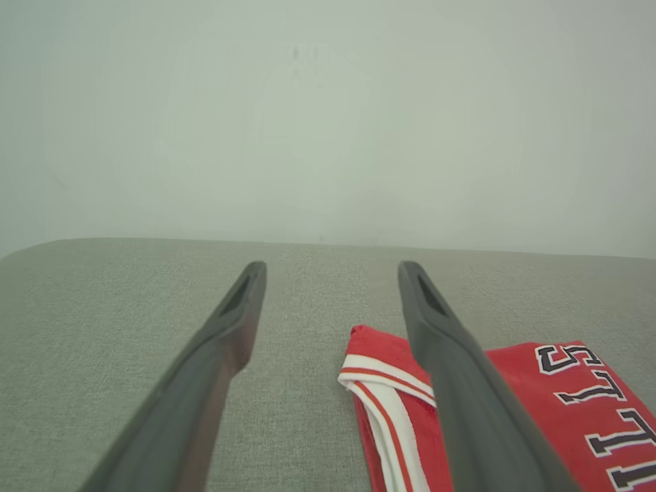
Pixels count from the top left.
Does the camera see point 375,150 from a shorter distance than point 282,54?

No

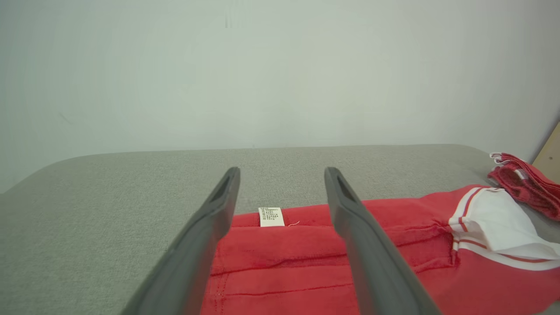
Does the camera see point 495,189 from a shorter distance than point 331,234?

No

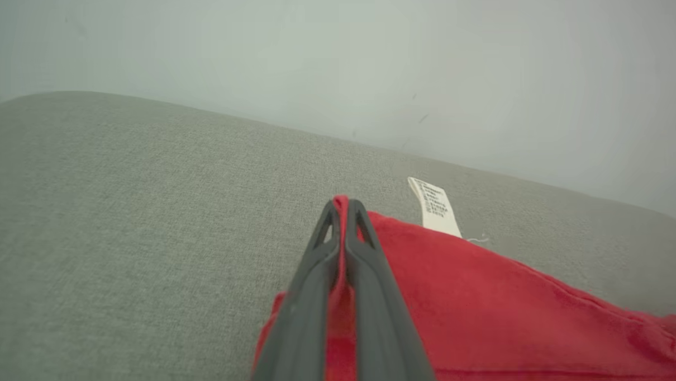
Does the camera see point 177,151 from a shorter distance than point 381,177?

Yes

